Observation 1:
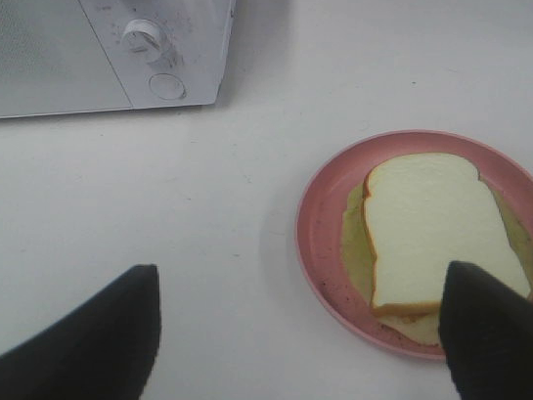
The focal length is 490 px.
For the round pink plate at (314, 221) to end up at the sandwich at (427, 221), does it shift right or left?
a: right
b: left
a
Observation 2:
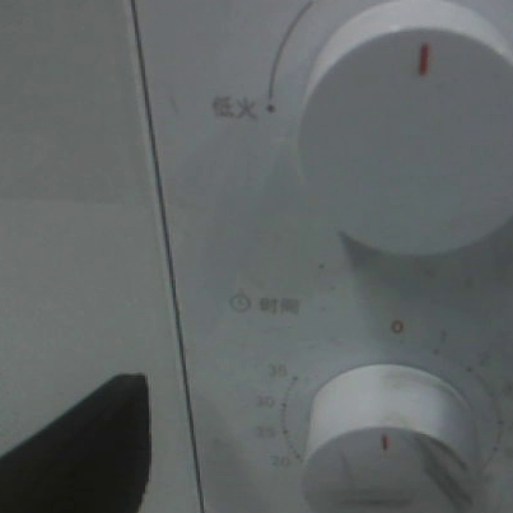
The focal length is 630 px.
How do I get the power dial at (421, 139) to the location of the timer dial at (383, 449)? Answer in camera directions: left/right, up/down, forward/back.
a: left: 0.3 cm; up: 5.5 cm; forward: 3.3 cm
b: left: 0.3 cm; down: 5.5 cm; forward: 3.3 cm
b
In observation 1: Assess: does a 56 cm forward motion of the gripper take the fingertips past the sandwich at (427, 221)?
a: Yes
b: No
a
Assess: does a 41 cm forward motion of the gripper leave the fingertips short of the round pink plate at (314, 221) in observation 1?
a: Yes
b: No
b
